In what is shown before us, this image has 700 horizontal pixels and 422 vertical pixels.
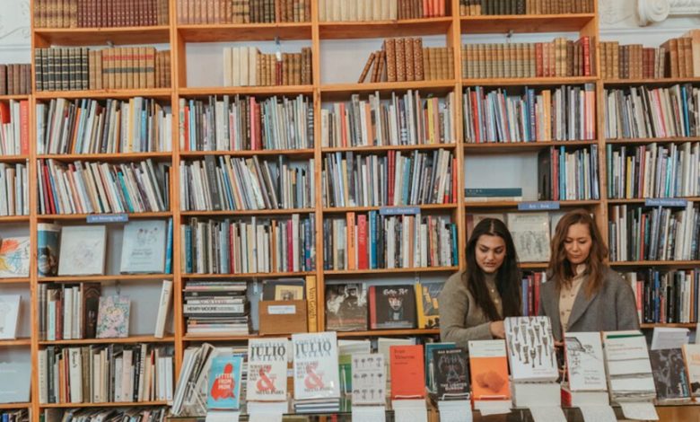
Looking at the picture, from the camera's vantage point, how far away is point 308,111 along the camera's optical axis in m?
4.49

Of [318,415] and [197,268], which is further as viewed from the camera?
[197,268]

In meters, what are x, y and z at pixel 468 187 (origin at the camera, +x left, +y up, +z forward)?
(-0.79, 0.16, 4.74)

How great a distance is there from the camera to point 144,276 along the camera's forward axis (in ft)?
14.6

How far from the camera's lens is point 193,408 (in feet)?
7.59

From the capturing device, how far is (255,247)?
176 inches

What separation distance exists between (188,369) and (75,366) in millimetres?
2385

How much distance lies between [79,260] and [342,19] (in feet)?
7.45

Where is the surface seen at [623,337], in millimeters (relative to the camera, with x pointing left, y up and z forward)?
(-887, -409, 2314)

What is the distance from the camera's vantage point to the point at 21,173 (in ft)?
14.9

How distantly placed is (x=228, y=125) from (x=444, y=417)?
2.77 metres

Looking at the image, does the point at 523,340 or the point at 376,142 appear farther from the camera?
the point at 376,142

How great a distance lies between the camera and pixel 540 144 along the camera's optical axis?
440cm

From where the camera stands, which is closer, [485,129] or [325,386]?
[325,386]

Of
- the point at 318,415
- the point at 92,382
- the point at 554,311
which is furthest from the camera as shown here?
the point at 92,382

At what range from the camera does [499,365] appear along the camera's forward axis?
89.3 inches

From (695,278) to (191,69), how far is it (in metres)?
3.50

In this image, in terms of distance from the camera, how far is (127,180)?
4.48m

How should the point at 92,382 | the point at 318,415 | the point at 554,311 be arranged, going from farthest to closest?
1. the point at 92,382
2. the point at 554,311
3. the point at 318,415

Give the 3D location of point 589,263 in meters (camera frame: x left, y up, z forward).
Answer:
(-1.05, -0.23, 3.12)

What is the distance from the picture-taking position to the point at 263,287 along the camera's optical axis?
4539mm

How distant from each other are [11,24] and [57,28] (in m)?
0.62

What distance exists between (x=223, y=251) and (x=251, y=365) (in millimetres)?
2194
